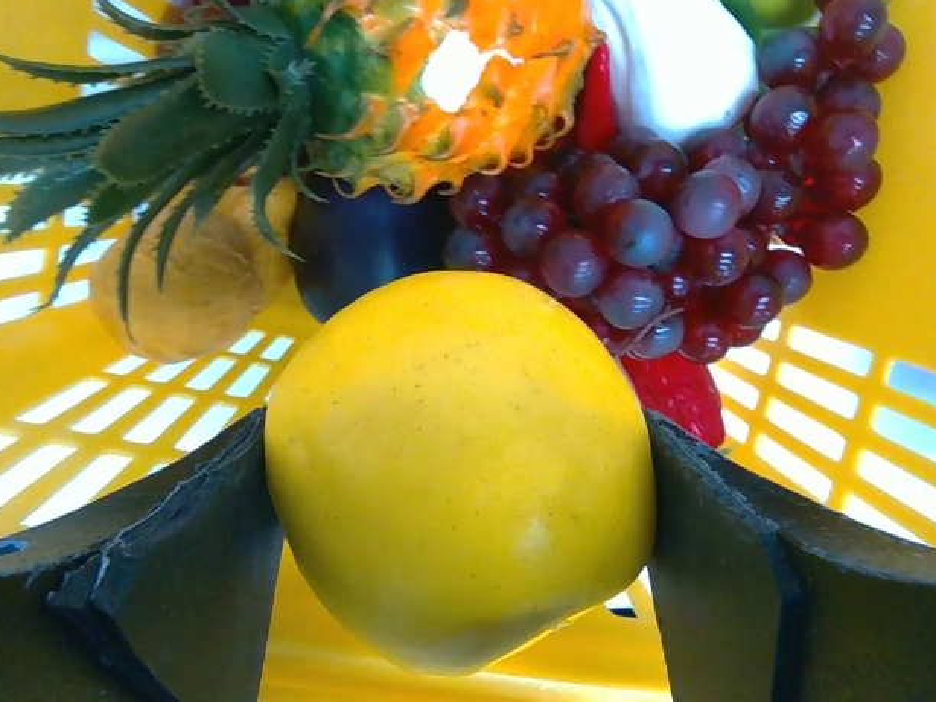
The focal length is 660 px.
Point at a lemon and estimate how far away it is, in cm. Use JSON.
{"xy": [458, 536], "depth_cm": 10.4}
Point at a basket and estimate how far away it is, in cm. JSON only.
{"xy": [915, 430], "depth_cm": 19.6}
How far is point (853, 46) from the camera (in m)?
0.214
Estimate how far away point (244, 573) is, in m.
0.111
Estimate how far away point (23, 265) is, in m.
0.210
